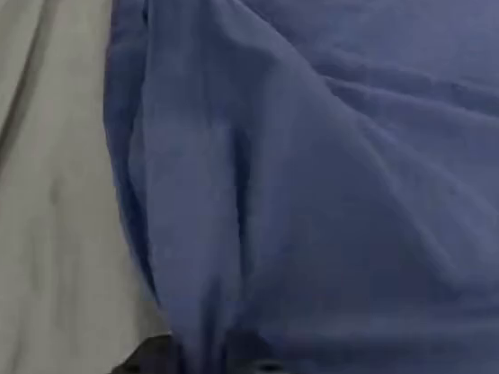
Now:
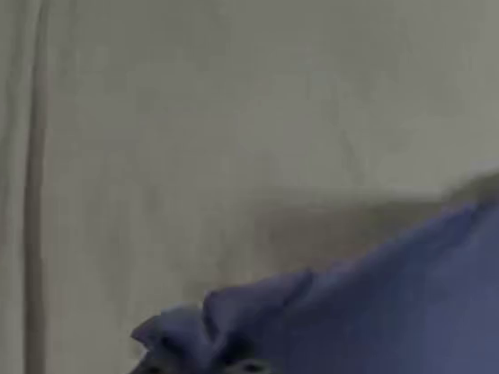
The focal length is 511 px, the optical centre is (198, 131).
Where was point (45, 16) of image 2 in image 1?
out of view
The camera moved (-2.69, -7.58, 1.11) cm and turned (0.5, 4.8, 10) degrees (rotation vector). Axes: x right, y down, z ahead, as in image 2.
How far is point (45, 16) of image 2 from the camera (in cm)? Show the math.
Match in image 1: out of view, so can't triangulate
Estimated depth ≈ 26.3 cm
